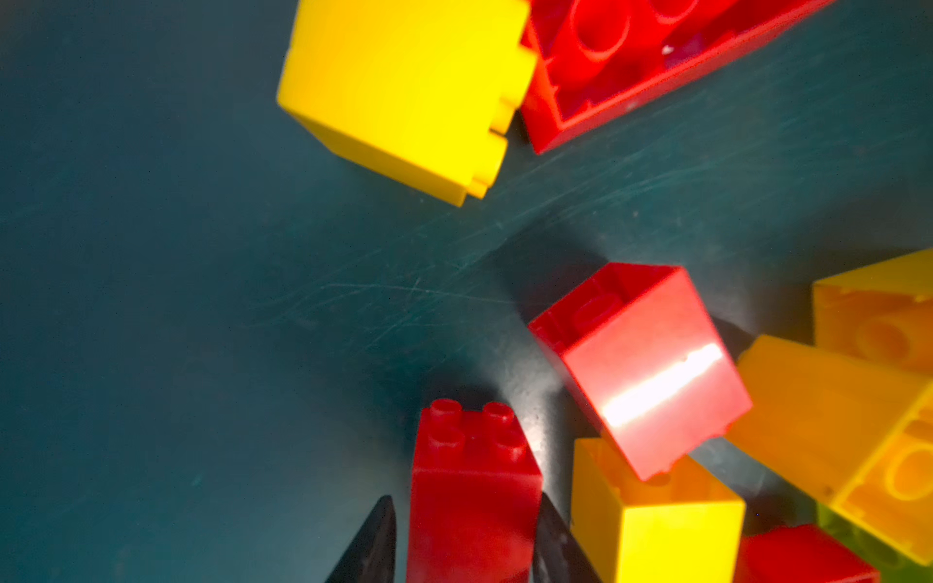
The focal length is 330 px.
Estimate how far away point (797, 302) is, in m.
0.106
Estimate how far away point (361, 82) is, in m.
0.062
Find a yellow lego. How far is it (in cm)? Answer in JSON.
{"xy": [406, 77], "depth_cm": 6.2}
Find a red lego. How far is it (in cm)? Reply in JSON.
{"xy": [477, 482], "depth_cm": 7.7}
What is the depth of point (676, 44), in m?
0.082
